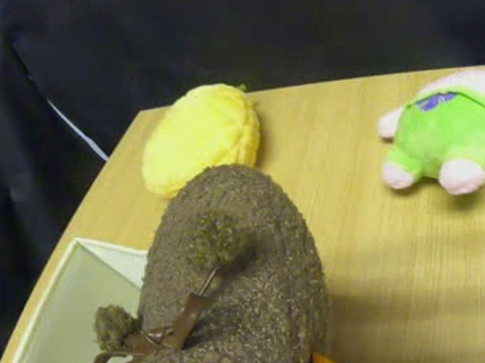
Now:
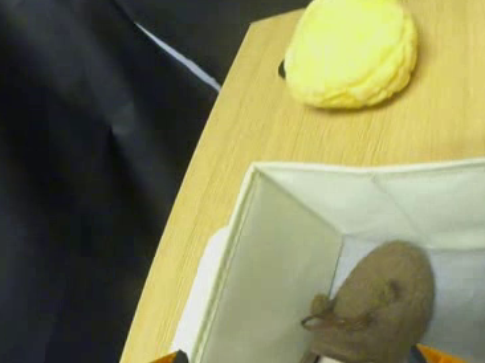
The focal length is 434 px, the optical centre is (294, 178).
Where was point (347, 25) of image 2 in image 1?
[192, 128]
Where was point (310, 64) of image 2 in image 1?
[156, 160]
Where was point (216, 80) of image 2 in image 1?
[106, 161]
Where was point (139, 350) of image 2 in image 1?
out of view
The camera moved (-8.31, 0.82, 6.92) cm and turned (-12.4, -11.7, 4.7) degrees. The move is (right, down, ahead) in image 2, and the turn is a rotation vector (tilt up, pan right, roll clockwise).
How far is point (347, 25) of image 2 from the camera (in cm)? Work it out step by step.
Same point in image 1: (192, 128)
Lens distortion: too large to triangulate
Estimated depth ≈ 41.2 cm
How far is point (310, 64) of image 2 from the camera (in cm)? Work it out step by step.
Same point in image 1: (156, 160)
Lens distortion: too large to triangulate
Estimated depth ≈ 43.2 cm
